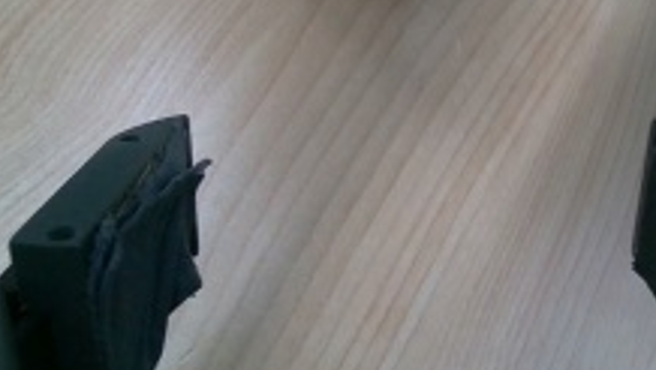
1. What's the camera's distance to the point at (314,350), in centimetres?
16.0 cm
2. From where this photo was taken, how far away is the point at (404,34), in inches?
7.9 in
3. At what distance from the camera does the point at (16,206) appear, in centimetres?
15.7 cm
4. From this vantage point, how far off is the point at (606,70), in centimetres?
21.4 cm
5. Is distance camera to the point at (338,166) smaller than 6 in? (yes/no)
no
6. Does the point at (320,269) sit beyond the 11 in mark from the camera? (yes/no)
no
